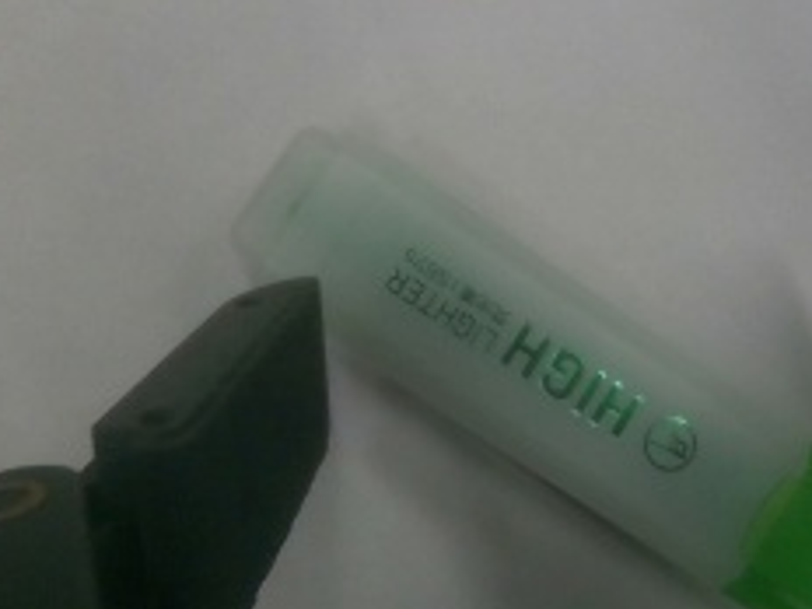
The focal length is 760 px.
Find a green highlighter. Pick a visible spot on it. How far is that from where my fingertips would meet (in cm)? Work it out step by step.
Where the fingertips would meet: pixel (584, 314), depth ≈ 11.2 cm
Green highlighter: pixel (698, 463), depth ≈ 10.0 cm
Ahead = object depth − fingertip depth = 10.0 − 11.2 = -1.2 cm
Right of the fingertips ≈ 1.4 cm
Down from the fingertips ≈ 1.9 cm
Distance = √(ahead² + right² + down²) = √((-1.2)² + 1.4² + 1.9²) = 2.6 cm
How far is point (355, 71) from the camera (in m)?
0.117
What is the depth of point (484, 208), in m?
0.116
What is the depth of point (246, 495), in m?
0.071
